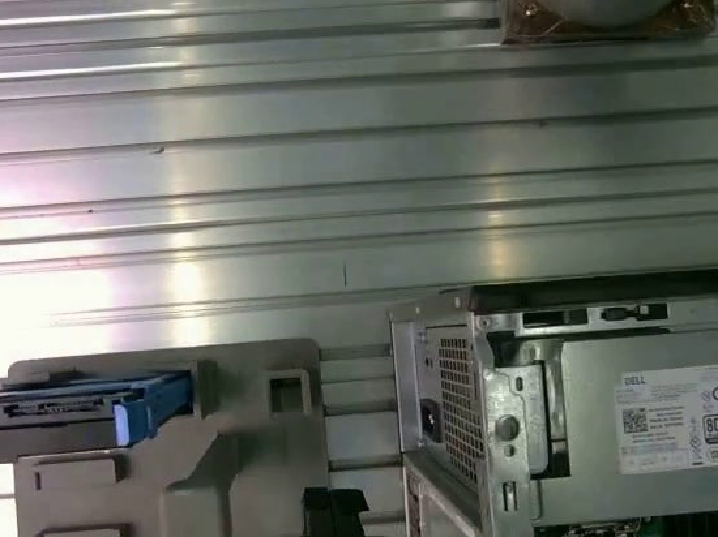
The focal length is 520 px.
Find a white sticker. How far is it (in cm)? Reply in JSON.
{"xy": [667, 408], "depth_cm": 21.7}
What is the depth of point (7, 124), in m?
0.377
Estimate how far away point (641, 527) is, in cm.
35.4
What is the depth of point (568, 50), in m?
0.388
